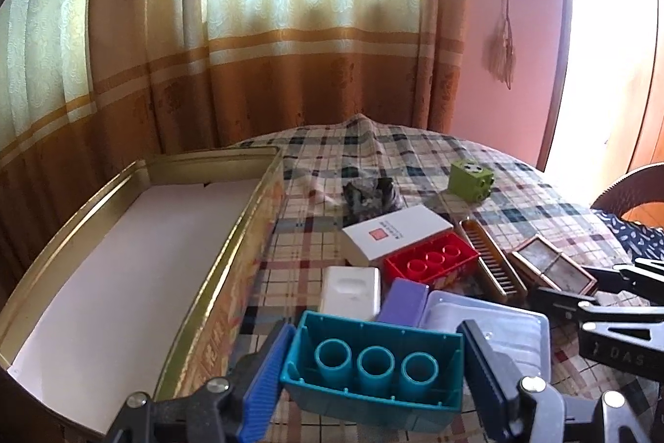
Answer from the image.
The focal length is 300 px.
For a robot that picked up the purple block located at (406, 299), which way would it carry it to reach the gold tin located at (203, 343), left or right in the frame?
left
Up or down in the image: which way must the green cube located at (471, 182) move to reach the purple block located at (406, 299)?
down
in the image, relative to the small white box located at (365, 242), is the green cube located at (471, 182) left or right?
right
